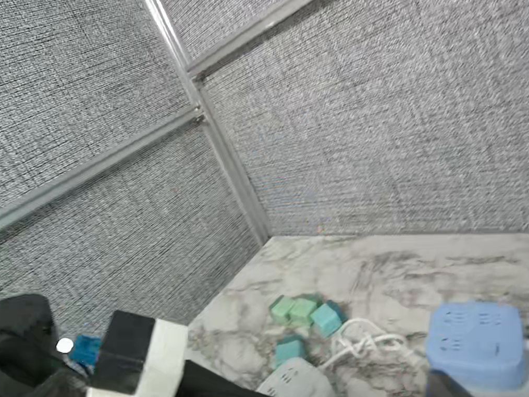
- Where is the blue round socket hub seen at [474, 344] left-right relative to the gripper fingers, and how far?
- 0.258m to the right
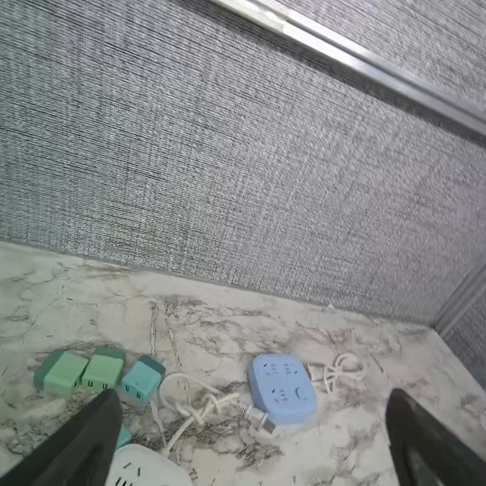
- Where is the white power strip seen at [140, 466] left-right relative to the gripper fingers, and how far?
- 0.111m to the left
